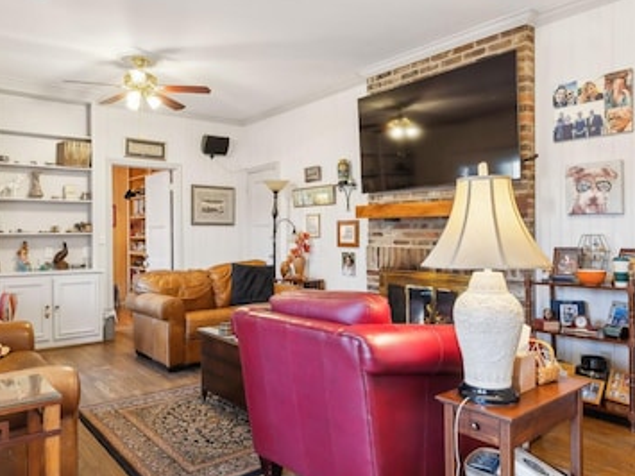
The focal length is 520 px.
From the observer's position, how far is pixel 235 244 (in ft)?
23.4

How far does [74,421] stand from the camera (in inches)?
83.0

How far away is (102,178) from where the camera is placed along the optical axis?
19.3 feet

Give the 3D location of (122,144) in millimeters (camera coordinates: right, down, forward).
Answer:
(-2295, -1102, 6085)

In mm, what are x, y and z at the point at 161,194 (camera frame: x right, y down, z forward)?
(-2028, -567, 6740)

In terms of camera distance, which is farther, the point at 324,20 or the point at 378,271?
the point at 378,271

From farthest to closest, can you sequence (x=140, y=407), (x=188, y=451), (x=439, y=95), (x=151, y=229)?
(x=151, y=229)
(x=439, y=95)
(x=140, y=407)
(x=188, y=451)

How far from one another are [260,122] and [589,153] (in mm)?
4318

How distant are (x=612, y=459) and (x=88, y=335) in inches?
193

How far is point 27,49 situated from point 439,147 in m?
3.57

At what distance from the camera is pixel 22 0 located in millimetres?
3496

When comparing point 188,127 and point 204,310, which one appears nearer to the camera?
point 204,310

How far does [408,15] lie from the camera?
384 centimetres

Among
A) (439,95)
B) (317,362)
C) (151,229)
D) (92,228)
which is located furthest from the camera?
(151,229)

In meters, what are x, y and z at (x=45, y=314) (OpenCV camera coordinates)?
(-2.78, 0.78, 5.26)

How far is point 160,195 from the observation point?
678 centimetres

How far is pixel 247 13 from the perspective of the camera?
3.75m

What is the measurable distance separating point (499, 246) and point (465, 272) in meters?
2.48

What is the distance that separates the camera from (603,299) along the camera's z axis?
3529mm

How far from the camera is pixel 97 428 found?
3125 mm

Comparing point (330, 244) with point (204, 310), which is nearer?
point (204, 310)

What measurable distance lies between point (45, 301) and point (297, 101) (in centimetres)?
351

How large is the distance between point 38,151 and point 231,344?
12.3 ft
